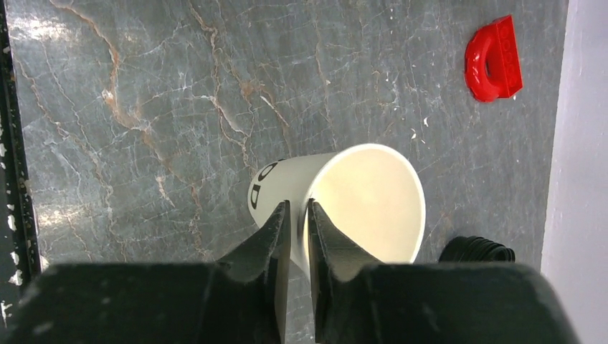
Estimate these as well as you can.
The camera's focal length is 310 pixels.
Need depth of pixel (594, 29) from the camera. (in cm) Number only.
50.6
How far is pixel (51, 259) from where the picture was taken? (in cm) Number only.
18.7
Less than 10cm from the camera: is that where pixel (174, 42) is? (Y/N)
N
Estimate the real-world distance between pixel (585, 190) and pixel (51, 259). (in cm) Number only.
72.8
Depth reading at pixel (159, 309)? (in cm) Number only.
3.1
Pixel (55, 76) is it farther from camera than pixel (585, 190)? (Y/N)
N
